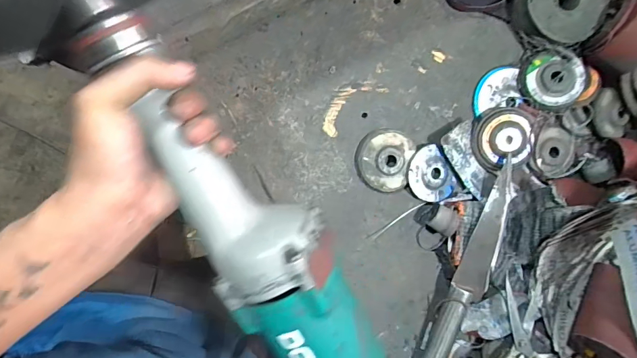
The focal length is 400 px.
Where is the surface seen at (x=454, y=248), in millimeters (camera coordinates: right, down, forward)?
(181, 92, 531)

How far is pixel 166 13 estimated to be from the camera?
1.116 feet

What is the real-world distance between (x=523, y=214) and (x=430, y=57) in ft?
0.792

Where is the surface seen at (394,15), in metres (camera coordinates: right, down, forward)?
(0.098, -0.211, 0.515)

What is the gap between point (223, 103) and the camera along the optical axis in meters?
0.501

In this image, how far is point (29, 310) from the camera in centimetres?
24.0

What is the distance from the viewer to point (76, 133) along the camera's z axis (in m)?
0.235

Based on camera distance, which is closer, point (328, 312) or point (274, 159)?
point (328, 312)

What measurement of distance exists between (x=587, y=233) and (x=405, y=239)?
220 millimetres

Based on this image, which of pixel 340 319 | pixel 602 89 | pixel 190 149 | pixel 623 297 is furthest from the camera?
pixel 602 89

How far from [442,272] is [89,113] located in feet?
1.540

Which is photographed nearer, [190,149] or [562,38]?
[190,149]

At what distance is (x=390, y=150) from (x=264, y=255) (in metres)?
0.287

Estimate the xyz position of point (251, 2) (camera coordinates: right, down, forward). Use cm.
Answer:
(-6.2, -16.3, 36.7)

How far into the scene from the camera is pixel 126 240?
0.857ft

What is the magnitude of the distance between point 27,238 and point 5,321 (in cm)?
5.0

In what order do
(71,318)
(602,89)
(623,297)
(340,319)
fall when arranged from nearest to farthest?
1. (340,319)
2. (71,318)
3. (623,297)
4. (602,89)

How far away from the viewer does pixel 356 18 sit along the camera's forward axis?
1.669ft

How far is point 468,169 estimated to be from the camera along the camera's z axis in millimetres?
534

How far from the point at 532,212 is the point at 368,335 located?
31.1cm

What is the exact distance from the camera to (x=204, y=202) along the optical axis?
28.2 cm

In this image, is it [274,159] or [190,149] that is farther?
[274,159]

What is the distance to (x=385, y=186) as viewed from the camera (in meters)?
0.522
